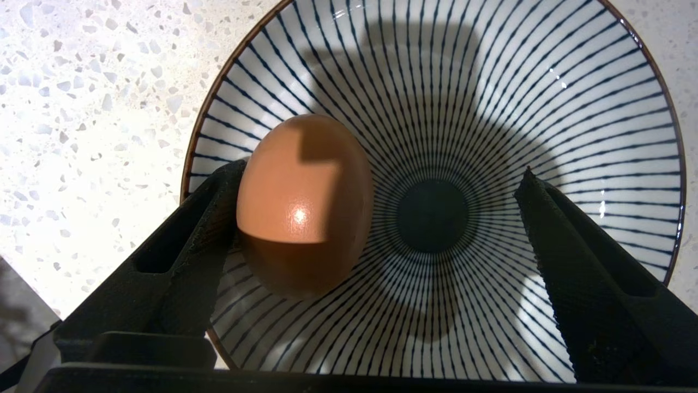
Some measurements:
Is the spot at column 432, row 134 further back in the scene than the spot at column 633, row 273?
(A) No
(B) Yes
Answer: (B)
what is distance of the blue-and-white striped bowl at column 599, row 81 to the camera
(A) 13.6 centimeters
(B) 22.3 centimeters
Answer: (A)
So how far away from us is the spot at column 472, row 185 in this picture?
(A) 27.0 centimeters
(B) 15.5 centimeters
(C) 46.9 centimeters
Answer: (B)
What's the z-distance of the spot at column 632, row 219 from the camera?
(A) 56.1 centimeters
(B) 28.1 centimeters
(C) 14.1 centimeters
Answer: (C)
